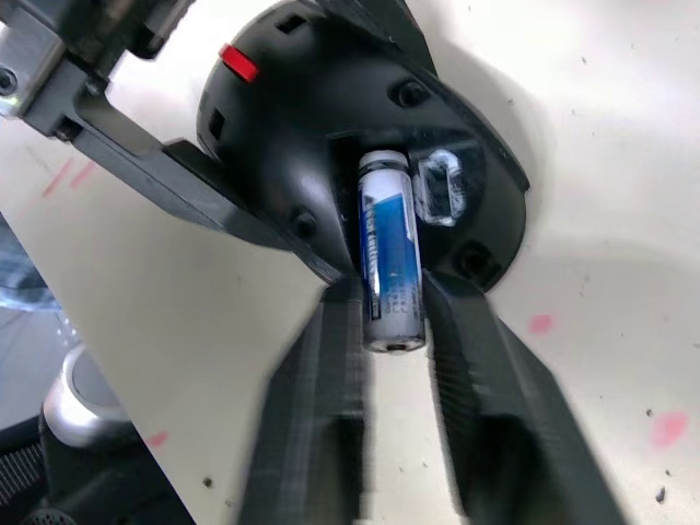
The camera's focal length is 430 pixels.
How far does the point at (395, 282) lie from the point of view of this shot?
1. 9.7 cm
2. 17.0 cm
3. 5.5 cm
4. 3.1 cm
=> 1. 9.7 cm
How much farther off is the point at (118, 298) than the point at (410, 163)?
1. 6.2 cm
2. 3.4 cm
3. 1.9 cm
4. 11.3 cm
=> 1. 6.2 cm
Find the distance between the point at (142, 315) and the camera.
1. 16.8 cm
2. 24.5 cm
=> 1. 16.8 cm
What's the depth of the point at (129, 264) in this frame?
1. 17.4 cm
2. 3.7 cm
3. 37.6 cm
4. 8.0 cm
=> 1. 17.4 cm
